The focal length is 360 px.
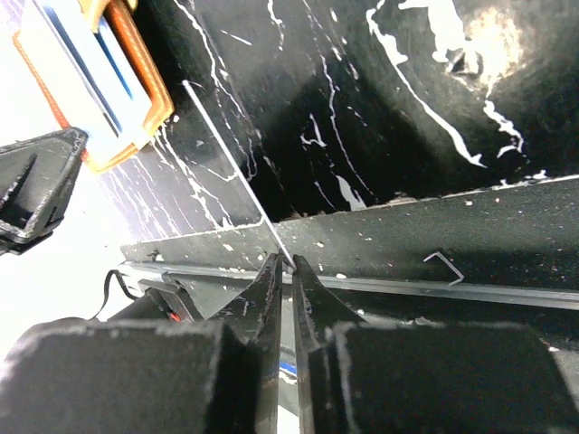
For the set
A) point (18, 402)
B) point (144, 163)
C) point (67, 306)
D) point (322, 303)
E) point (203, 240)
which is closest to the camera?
point (18, 402)

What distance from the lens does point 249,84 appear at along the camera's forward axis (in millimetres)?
125

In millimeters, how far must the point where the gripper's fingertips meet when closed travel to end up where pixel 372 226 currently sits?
38

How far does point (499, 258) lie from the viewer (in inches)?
4.25

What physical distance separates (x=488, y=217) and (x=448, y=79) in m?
0.047

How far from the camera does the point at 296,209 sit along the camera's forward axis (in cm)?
14.3

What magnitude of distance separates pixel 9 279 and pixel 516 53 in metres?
0.733

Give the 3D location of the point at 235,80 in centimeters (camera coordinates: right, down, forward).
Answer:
(-2.1, -5.1, 12.9)

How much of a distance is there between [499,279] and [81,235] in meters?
0.685

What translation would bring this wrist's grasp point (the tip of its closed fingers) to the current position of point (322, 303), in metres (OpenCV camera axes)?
(0.010, 0.003, -0.055)

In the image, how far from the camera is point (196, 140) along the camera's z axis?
0.175 m

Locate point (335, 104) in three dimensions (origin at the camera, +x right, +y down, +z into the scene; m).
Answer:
(0.012, -0.034, 0.102)

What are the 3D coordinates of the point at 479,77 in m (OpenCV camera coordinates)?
(0.038, -0.029, 0.072)

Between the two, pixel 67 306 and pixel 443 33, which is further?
pixel 67 306

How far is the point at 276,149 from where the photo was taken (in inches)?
5.21

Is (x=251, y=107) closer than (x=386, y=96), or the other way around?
(x=386, y=96)

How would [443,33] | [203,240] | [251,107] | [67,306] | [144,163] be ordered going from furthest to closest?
1. [67,306]
2. [203,240]
3. [144,163]
4. [251,107]
5. [443,33]

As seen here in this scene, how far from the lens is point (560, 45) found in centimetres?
6.1

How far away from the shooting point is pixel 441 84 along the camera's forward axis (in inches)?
3.08

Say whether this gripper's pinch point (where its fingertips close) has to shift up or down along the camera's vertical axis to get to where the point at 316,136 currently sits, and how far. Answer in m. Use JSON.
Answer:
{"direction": "up", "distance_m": 0.047}

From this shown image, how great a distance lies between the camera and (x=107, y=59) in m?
0.152

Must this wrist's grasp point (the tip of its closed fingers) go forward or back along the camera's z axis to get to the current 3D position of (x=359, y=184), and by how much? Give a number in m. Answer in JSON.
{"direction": "back", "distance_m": 0.038}

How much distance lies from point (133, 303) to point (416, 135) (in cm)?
39.9

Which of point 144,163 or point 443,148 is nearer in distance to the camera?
point 443,148

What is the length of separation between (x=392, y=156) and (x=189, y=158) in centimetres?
12.7

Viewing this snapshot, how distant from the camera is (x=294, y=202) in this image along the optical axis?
0.141 metres
